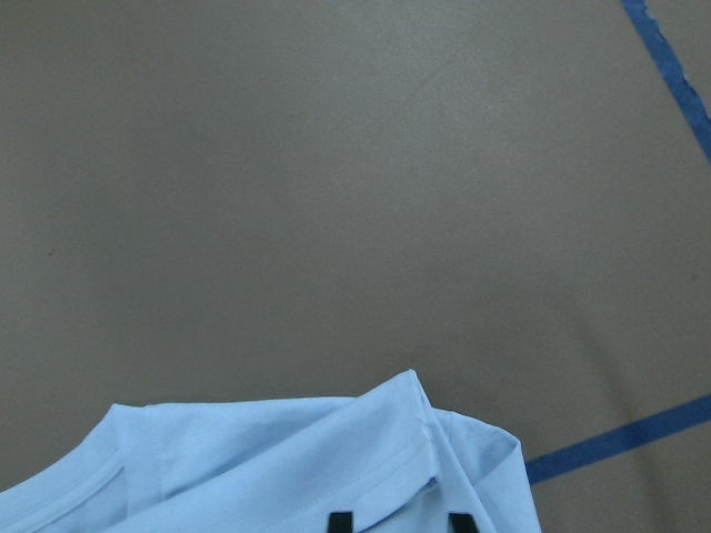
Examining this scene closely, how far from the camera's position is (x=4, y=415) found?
0.266 meters

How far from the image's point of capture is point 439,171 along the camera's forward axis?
0.818 ft

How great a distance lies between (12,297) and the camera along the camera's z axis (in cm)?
27.5

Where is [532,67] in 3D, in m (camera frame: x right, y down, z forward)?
(0.086, -0.096, 0.250)

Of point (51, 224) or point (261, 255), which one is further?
point (51, 224)

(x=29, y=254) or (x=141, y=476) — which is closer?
(x=141, y=476)

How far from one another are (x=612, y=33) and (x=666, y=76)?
0.032m

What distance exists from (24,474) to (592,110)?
333 millimetres

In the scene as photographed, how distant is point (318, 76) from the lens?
26.7 cm

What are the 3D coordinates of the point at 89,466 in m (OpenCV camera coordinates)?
(-0.132, 0.100, 0.253)

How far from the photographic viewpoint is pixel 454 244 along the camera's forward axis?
24.2 cm

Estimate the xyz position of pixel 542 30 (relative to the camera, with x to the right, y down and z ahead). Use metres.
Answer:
(0.091, -0.115, 0.252)

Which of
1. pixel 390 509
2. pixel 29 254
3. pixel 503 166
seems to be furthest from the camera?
pixel 29 254

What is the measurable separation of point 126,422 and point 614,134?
0.271 m

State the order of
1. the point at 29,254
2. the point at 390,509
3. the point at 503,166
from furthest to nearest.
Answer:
the point at 29,254 > the point at 503,166 > the point at 390,509

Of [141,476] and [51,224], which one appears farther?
[51,224]

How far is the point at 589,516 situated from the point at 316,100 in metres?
0.230

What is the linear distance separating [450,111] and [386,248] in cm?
7.5

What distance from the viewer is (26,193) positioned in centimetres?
28.4

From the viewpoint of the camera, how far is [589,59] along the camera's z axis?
24.6 centimetres

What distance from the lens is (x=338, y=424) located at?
0.755ft

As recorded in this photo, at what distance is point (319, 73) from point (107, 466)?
0.737 feet

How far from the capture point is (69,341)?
0.873ft
